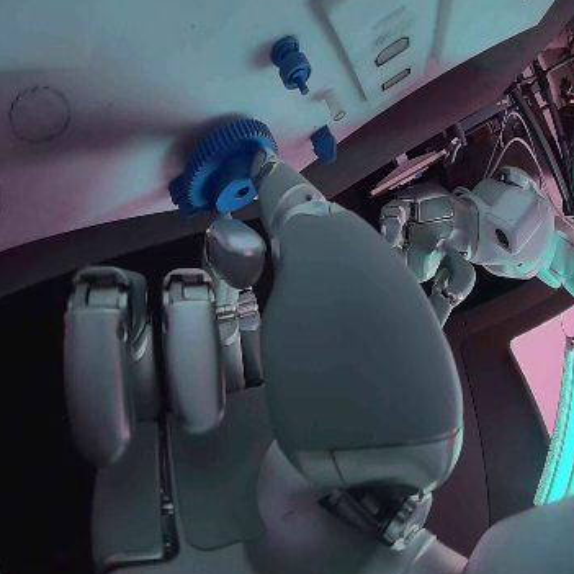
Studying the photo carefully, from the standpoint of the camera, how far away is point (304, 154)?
0.683 feet

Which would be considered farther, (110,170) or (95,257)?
(95,257)

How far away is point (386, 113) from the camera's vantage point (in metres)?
0.200

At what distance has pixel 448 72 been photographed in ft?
0.487

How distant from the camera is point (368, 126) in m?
0.217

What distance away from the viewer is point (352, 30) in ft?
0.222

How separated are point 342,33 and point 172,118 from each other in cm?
8.4

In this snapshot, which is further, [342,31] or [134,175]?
[134,175]

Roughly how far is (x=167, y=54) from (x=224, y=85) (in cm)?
3.3

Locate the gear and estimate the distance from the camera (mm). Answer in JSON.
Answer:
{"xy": [224, 167], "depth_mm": 117}

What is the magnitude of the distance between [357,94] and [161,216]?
7.57 inches

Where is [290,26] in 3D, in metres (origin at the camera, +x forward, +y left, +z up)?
(0.064, -0.002, 0.084)

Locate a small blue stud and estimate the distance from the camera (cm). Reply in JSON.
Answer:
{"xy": [290, 62], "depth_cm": 7.3}

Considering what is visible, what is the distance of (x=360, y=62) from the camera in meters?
0.092

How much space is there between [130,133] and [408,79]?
0.187m

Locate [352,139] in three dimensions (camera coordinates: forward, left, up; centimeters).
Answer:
(23.7, -8.1, 14.2)

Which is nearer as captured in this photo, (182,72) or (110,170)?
(182,72)

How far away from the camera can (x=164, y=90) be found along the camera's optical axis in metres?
0.065

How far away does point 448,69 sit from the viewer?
13.6cm
